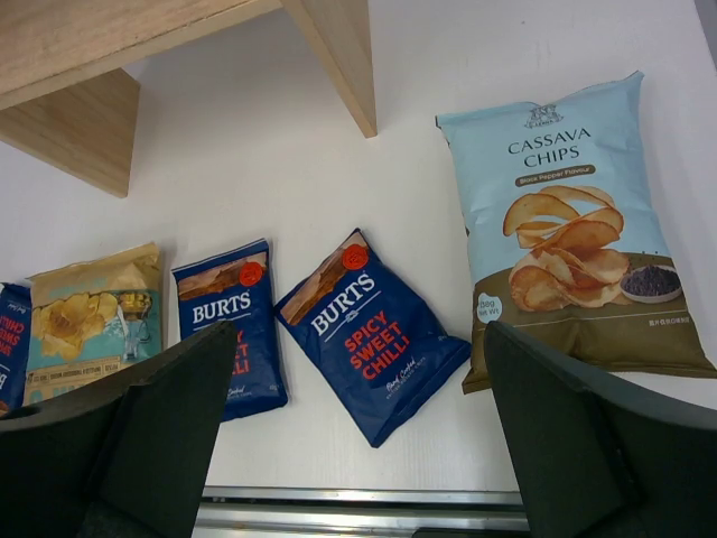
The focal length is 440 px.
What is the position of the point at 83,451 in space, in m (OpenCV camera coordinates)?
(-0.045, 0.028, 0.069)

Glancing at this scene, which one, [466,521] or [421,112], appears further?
[421,112]

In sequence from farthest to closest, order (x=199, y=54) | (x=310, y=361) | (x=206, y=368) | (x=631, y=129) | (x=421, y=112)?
(x=199, y=54) → (x=421, y=112) → (x=310, y=361) → (x=631, y=129) → (x=206, y=368)

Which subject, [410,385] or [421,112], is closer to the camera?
[410,385]

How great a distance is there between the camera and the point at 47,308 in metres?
0.537

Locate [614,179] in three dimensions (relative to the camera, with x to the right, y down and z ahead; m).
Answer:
(0.201, -0.075, 0.347)

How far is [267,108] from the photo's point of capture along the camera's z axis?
1.931 feet

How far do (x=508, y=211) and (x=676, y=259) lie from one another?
16.1 centimetres

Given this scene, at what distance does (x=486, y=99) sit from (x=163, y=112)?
473 mm

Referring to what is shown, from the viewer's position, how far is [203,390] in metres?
0.119

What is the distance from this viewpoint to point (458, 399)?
0.418m

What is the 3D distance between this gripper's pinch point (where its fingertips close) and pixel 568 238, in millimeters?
262

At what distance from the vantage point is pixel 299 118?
56.6 centimetres

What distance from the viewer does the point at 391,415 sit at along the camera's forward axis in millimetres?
415

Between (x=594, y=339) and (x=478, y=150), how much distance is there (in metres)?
0.190

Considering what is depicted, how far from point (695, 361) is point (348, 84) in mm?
388

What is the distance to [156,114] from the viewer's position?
0.660 meters

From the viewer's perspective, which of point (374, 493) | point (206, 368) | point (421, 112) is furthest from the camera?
point (421, 112)

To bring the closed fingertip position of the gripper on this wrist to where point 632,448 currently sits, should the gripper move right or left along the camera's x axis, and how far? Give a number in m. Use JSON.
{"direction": "right", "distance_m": 0.044}

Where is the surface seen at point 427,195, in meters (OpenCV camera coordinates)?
(0.070, -0.086, 0.480)

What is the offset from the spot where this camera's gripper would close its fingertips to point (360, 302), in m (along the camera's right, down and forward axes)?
(-0.001, 0.009, 0.299)

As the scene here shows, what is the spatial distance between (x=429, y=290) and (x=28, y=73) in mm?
447

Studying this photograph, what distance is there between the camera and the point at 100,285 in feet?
1.716

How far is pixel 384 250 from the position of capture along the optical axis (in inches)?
18.93

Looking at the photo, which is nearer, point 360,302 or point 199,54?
point 360,302

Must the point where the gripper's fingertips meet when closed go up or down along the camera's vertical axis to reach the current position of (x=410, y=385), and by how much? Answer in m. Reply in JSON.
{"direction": "down", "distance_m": 0.085}

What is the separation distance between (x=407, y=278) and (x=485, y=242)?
0.106 metres
